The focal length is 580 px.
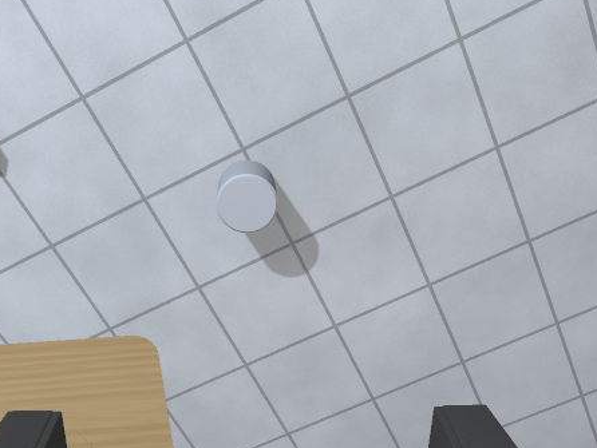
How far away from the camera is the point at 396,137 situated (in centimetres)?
27.3

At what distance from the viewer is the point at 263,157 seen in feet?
0.89

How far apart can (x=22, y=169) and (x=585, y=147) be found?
10.25 inches

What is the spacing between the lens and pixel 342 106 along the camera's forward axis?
266 mm

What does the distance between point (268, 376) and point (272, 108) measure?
143 millimetres

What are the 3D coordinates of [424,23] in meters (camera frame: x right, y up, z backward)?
(0.053, 0.085, -0.257)

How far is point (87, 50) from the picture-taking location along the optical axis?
0.25m

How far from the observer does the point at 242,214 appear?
0.25 metres

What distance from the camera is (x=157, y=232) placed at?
0.914 ft

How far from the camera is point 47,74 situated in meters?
0.25

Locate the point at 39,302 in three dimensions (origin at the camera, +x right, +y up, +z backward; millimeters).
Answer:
(-131, -40, -286)

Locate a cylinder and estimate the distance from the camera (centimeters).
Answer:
(246, 197), 25.0 centimeters

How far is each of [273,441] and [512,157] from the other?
198mm

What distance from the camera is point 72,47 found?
0.811 feet
